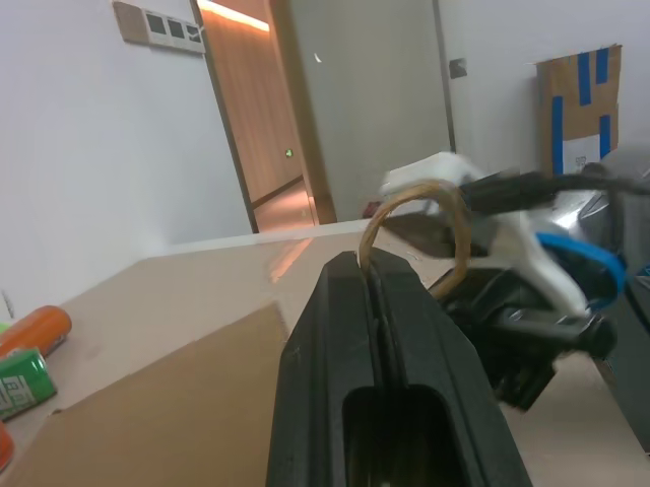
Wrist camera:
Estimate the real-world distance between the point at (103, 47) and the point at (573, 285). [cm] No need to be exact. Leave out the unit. 100
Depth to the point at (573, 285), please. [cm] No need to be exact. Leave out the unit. 16
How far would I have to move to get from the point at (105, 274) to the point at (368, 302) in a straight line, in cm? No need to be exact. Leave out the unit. 87
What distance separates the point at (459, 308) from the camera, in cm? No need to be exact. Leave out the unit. 15
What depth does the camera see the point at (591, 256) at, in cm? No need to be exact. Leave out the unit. 18
